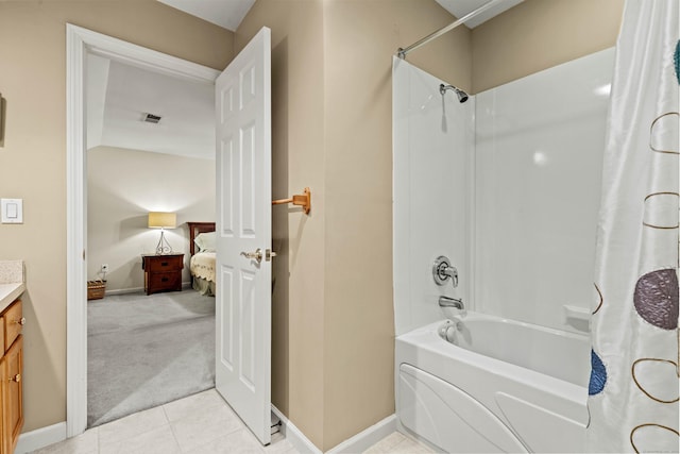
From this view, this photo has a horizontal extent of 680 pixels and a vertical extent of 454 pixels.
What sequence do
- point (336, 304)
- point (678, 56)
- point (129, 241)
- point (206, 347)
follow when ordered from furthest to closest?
1. point (129, 241)
2. point (206, 347)
3. point (336, 304)
4. point (678, 56)

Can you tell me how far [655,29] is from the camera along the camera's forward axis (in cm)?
92

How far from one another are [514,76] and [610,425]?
2.03m

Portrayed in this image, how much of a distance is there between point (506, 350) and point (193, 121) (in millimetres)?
4117

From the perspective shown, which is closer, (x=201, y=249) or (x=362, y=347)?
(x=362, y=347)

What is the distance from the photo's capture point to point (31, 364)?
5.51ft

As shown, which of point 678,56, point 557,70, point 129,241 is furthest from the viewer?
point 129,241

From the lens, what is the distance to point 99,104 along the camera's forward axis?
364cm

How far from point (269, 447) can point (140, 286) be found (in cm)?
519

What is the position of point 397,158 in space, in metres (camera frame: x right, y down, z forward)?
(0.32, -0.37, 1.87)

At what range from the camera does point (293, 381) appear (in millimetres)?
1783

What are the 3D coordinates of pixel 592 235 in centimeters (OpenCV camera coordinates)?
(138, 5, 186)

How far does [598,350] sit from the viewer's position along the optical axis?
0.98 meters

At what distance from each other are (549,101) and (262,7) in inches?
70.2

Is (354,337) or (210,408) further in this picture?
(210,408)

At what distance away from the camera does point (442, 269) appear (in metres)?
2.16

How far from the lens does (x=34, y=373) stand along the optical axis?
169 cm

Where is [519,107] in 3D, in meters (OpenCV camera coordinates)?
(1.14, -0.76, 2.18)

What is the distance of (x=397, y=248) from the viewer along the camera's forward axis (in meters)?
1.88

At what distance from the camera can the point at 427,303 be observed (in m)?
2.05

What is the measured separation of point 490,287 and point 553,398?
3.67 feet

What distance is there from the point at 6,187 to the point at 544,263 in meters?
2.90

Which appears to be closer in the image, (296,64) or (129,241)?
(296,64)
